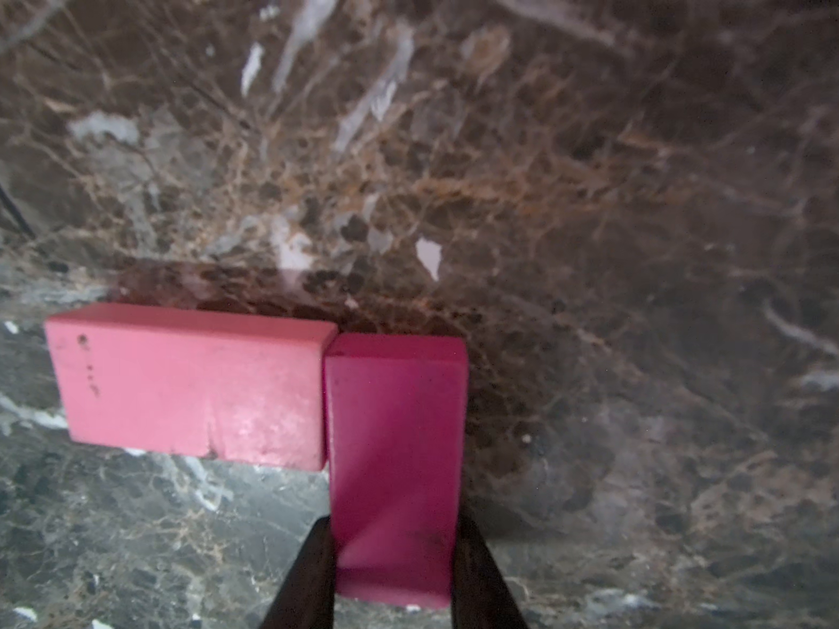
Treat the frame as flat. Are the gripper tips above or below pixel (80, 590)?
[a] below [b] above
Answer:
b
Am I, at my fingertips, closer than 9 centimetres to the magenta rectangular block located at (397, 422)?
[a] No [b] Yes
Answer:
b
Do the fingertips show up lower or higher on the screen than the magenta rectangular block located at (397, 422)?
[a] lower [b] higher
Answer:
a
